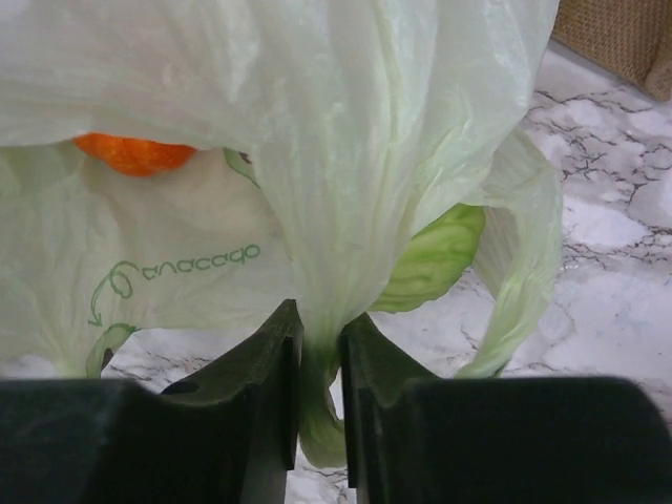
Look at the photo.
For this image, determine the depth of the bunched bag handle at column 347, row 210.
A) 26.1 centimeters
B) 12.6 centimeters
B
The cabbage at column 436, row 257 is how far from the camera?
A) 2.2 centimeters
B) 9.0 centimeters
C) 4.5 centimeters
D) 18.1 centimeters
D
what is distance of the orange fruit at column 138, row 153 to the camera
A) 21.4 centimeters
B) 12.9 centimeters
C) 4.7 centimeters
D) 7.8 centimeters
A
What is the distance between the camera and the surface at column 40, row 337?
A) 20.1 centimeters
B) 5.6 centimeters
C) 10.6 centimeters
D) 2.9 centimeters
A
how much deeper in the frame is the surface at column 440, row 57 than the surface at column 80, row 407
A) 22.1 centimeters
B) 47.9 centimeters
C) 10.2 centimeters
C
